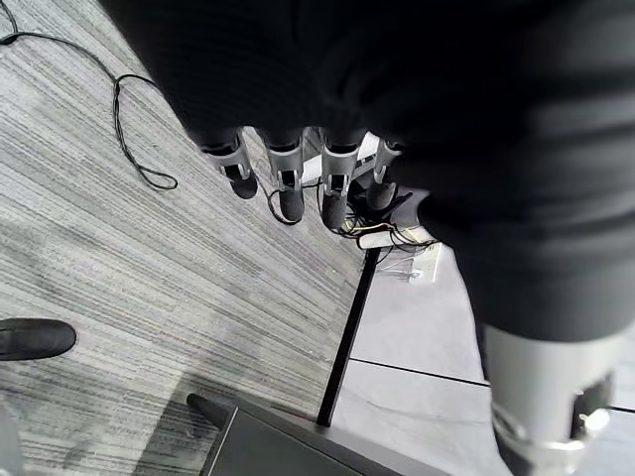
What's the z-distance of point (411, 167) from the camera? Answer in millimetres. 66 millimetres
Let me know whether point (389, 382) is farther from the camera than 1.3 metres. no
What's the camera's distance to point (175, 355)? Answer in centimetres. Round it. 67 centimetres
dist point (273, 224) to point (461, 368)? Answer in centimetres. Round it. 60 centimetres
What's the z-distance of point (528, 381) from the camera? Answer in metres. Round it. 0.08 metres
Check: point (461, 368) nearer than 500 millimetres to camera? no
